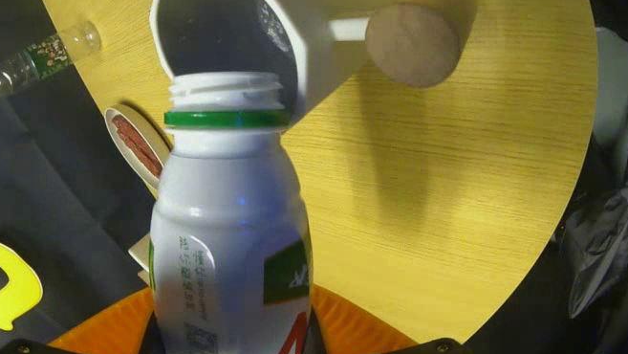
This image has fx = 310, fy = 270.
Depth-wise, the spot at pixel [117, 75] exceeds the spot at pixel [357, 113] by 15 cm.
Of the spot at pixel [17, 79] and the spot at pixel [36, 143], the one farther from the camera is the spot at pixel [36, 143].
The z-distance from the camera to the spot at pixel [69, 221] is 61 cm.
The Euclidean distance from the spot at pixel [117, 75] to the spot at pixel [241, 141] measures 49 cm.
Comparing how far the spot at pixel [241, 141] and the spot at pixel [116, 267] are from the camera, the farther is the spot at pixel [116, 267].
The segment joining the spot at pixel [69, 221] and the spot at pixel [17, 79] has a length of 50 cm.
